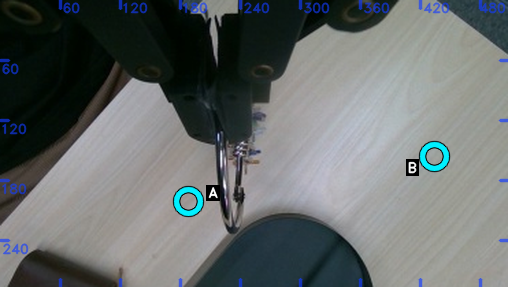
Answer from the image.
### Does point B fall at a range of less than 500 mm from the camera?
Yes

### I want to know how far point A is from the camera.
Roughly 316 mm

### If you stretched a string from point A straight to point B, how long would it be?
Roughly 261 mm

